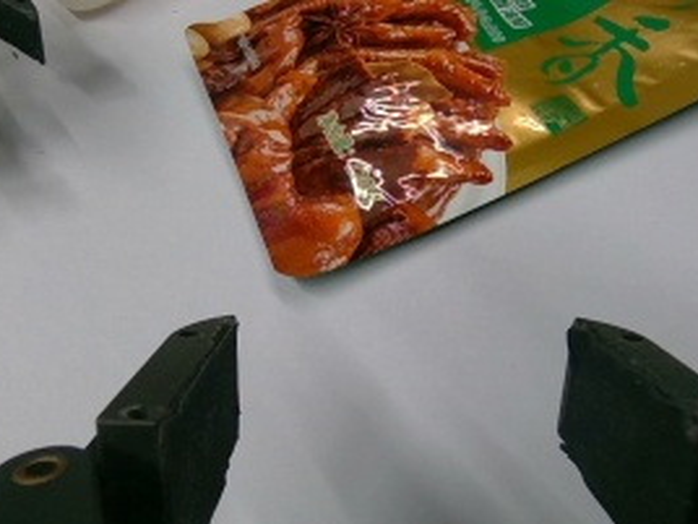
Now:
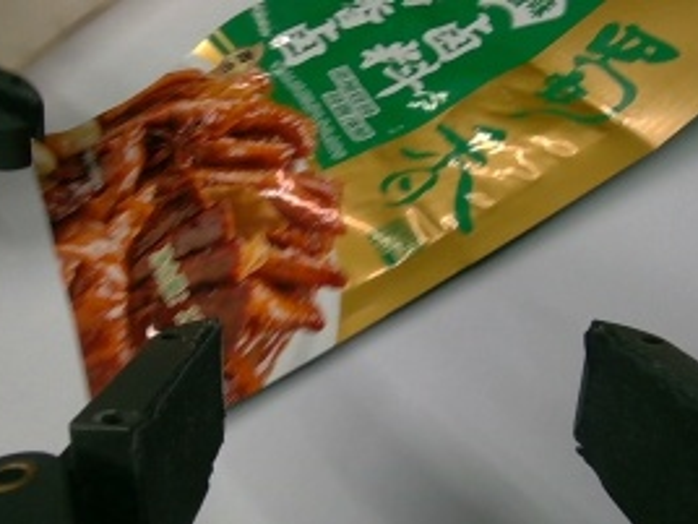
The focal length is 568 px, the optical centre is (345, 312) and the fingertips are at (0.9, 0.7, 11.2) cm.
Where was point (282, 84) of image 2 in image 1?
out of view
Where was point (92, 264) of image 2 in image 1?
[254, 129]
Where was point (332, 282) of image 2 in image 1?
[496, 145]
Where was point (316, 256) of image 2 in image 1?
[481, 123]
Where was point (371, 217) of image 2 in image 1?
[533, 92]
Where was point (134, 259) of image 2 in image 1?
[299, 122]
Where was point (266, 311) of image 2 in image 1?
[433, 166]
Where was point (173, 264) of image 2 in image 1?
[339, 125]
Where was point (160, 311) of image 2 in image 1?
[328, 163]
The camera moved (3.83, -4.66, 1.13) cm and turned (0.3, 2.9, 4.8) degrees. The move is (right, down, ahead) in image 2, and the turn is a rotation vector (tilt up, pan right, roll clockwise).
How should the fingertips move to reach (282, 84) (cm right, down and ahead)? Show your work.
In image 1: out of view, so can't triangulate
Depth by eye ≈ 21.4 cm
Right of the camera = (x − centre x) × depth ÷ focal length = (282 − 345) × 21.4 ÷ 568 = -2.4 cm
Down from the camera = (y − centre y) × depth ÷ focal length = (84 − 312) × 21.4 ÷ 568 = -8.6 cm
From the fingertips = (right, down, depth) − fingertips = (-2.4, -8.6, 21.4) − (0.9, 0.7, 11.2) = (-3.3, -9.3, 10.2) cm
Is that point where the fingertips would close? no
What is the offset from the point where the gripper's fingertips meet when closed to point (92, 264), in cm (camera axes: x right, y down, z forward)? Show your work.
In image 1: (254, 129)
Lens distortion: small
Corrected for the turn = (254, 129) rotated by (-0.3, -2.9, -4.8) degrees = (209, 140)
Disparity in y = 140 − 264 = -124 px
Pixels from centre = 140 − 312 = -172 px
Depth = (focal length × move down − pixels from centre × move ahead) ÷ disparity = (568 × (-4.66) − (-172) × 1.13) ÷ (-124) = (-2646.88 − (-194.36)) ÷ (-124) = -2452.52 ÷ (-124) = 19.8 cm
Right of the camera = (x − centre x) × depth ÷ focal length = (92 − 345) × 19.8 ÷ 568 = -8.8 cm
Down from the camera = (y − centre y) × depth ÷ focal length = (264 − 312) × 19.8 ÷ 568 = -1.7 cm
From the fingertips = (right, down, depth) − fingertips = (-8.8, -1.7, 19.8) − (0.9, 0.7, 11.2) = (-9.7, -2.4, 8.6) cm
Is that point where the fingertips would close? no
